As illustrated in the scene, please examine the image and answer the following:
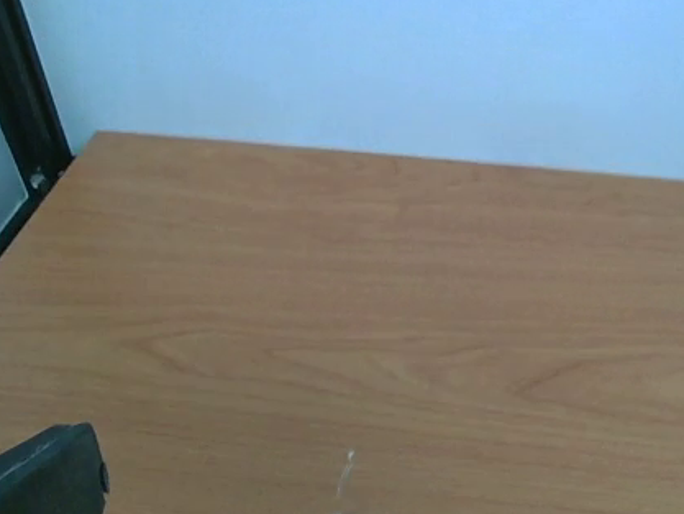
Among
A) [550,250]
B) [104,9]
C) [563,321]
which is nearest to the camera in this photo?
[563,321]

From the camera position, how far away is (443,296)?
0.382 meters

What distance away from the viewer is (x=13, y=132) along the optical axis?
0.478 m

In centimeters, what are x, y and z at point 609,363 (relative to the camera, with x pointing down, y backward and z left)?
(5.9, -34.5, -14.8)

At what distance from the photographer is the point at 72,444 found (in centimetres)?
9.2

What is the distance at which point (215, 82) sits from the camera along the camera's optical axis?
1.537 feet

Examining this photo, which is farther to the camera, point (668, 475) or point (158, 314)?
point (158, 314)

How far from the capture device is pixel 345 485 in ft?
0.971

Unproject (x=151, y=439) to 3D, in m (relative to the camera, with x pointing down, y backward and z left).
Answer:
(0.086, -0.313, 0.089)

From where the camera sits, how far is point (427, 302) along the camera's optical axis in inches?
14.85

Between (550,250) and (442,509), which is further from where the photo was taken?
(550,250)

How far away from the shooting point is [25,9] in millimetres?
448

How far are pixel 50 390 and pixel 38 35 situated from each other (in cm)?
26.5

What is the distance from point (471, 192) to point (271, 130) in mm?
158

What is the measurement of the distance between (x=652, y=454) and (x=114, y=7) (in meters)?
0.427

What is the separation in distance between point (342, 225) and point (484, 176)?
0.121 metres

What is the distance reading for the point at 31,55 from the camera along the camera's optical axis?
1.507 ft

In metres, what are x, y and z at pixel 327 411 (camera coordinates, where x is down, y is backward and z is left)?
(0.077, -0.324, 0.007)

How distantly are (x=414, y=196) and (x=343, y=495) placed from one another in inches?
8.82

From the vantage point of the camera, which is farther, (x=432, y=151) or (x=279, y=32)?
(x=432, y=151)

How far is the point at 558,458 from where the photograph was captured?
304 millimetres

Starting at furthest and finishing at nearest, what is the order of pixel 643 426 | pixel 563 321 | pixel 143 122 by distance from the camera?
pixel 143 122, pixel 563 321, pixel 643 426

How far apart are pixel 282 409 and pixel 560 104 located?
286mm
